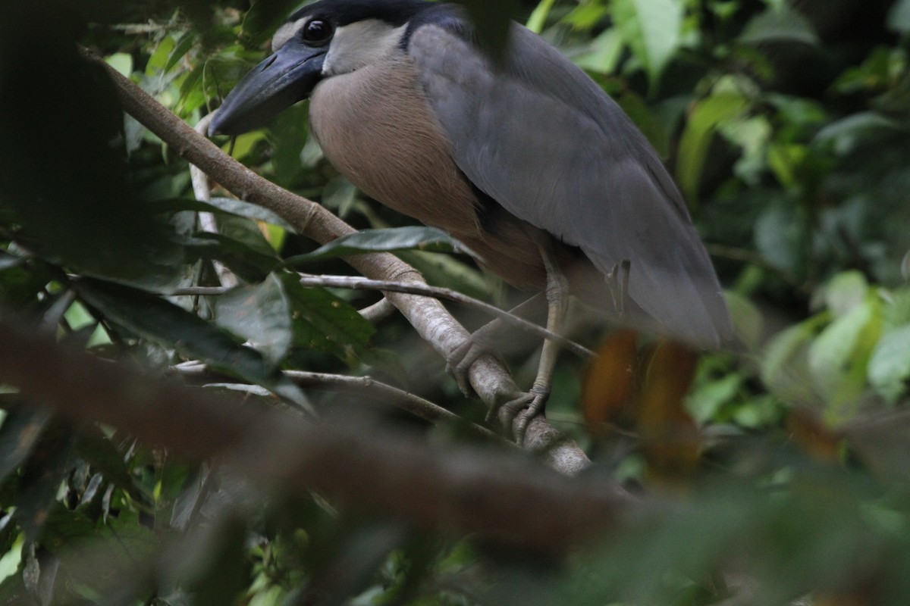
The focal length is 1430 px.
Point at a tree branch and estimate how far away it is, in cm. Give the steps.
Pixel: (365, 263)
Opposite edges: (85, 49), (587, 460)
Apparent span = sqrt((587 - 85)^2 + (460 - 49)^2) = 649 px
Physical span ≈ 43.3 cm
Depth = focal length * physical span / apparent span = 1430 * 43.3 / 649 = 95.4 cm
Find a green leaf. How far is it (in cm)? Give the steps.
Pixel: (183, 334)
Opposite edges: (78, 282), (305, 400)
Apparent span = sqrt((305 - 78)^2 + (400 - 282)^2) = 256 px
Physical span ≈ 12.0 cm
Depth = focal length * physical span / apparent span = 1430 * 12.0 / 256 = 67.0 cm
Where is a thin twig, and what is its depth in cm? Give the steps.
Pixel: (359, 388)
Opposite edges: (171, 366), (513, 442)
Apparent span = sqrt((513 - 171)^2 + (442 - 366)^2) = 350 px
Physical span ≈ 19.9 cm
Depth = focal length * physical span / apparent span = 1430 * 19.9 / 350 = 81.3 cm
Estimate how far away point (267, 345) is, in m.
0.653
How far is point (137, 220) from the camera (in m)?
0.477
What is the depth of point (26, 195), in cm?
47.2
